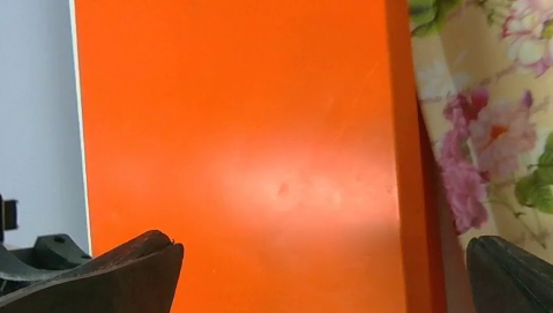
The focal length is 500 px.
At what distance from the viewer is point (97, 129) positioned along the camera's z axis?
1.002ft

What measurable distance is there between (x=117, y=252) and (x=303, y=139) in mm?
107

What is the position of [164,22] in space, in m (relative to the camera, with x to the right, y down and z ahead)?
(-0.056, -0.068, 0.267)

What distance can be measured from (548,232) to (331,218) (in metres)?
0.09

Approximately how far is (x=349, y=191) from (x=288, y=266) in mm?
46

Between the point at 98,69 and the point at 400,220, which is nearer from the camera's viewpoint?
the point at 400,220

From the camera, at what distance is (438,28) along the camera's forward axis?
22.6cm

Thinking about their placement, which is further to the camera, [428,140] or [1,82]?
[1,82]

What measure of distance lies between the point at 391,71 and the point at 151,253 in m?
0.11

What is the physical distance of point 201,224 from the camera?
0.25m

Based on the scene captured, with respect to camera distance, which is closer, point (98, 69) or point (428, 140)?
point (428, 140)

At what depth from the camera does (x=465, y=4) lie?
21.3cm

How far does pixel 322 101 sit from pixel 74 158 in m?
0.70

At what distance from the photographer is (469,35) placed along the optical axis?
0.21m

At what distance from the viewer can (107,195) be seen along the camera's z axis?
30.1 centimetres

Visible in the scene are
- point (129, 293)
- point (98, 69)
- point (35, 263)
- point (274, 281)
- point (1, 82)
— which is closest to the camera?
point (129, 293)

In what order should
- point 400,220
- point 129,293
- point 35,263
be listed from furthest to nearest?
point 35,263
point 400,220
point 129,293

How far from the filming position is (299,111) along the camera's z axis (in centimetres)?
21.6

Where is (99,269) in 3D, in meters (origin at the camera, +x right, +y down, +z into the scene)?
(-0.037, 0.024, 0.110)

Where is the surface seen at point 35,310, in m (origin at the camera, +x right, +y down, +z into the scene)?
(-0.041, 0.026, 0.088)

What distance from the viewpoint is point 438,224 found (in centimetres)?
22.9

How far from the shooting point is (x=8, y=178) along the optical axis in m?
0.78
